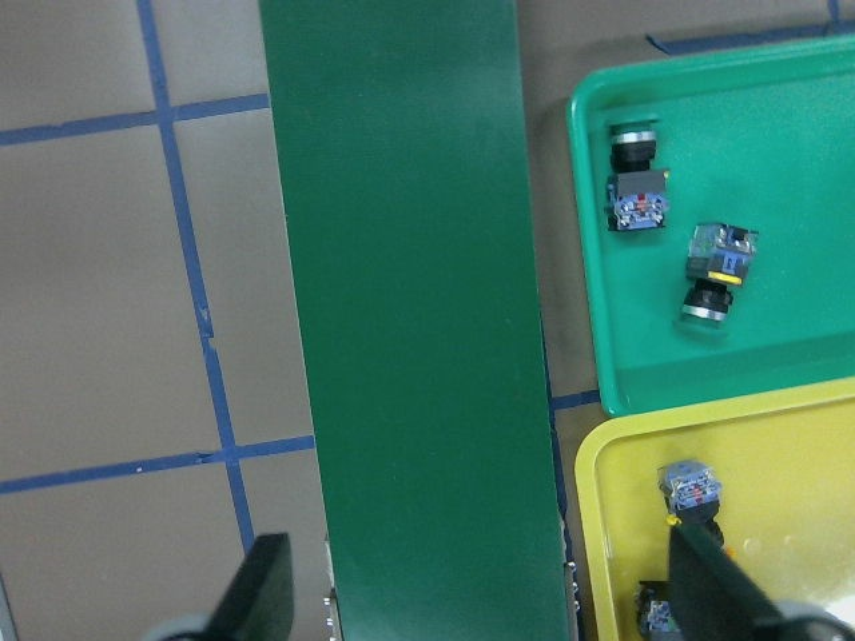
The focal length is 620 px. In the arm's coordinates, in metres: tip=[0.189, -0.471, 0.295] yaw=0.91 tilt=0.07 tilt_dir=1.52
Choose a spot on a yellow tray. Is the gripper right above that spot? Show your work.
Yellow tray: at (779, 448)
Spot straight below the gripper: (430, 385)
Gap right in the picture ≈ 0.271 m
Gap up in the picture ≈ -0.069 m
Picture right, in the arm's axes = (cos(yaw), sin(yaw)) = (cos(0.91), sin(0.91)) = (0.614, 0.790)
Picture up, in the arm's axes = (-sin(yaw), cos(yaw)) = (-0.790, 0.614)
Move = gap right × picture right + gap up × picture up = 0.271 × (0.614, 0.790) + (-0.069) × (-0.790, 0.614) = (0.221, 0.172) m
Target = tip + move = (0.189, -0.471) + (0.221, 0.172) = (0.410, -0.299) m
Length of the move = √(0.221² + 0.172²) = 0.280 m
Lined up (within 0.02 m)? 0.280 ≥ 0.02, so no
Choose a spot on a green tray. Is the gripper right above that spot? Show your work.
Green tray: at (755, 123)
Spot straight below the gripper: (430, 385)
Gap right in the picture ≈ 0.240 m
Gap up in the picture ≈ 0.174 m
Picture right, in the arm's axes = (cos(yaw), sin(yaw)) = (cos(0.91), sin(0.91)) = (0.614, 0.790)
Picture up, in the arm's axes = (-sin(yaw), cos(yaw)) = (-0.790, 0.614)
Move = gap right × picture right + gap up × picture up = 0.240 × (0.614, 0.790) + 0.174 × (-0.790, 0.614) = (0.010, 0.296) m
Target = tip + move = (0.189, -0.471) + (0.010, 0.296) = (0.199, -0.175) m
Length of the move = √(0.010² + 0.296²) = 0.296 m
Lined up (within 0.02 m)? 0.296 ≥ 0.02, so no
